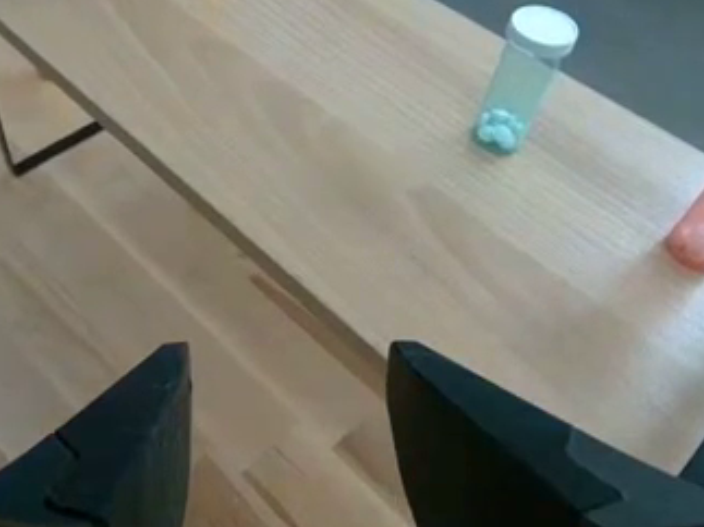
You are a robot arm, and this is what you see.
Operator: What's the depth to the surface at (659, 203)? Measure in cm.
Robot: Depth: 33.3 cm.
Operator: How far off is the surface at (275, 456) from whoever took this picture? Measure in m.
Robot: Roughly 0.387 m.
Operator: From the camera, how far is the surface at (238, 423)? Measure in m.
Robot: Estimated at 0.395 m.
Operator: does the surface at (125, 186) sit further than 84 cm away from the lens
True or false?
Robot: False.
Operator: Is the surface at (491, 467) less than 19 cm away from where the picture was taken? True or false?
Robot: True.
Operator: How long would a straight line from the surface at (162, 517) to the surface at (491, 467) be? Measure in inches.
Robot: roughly 1.4 in
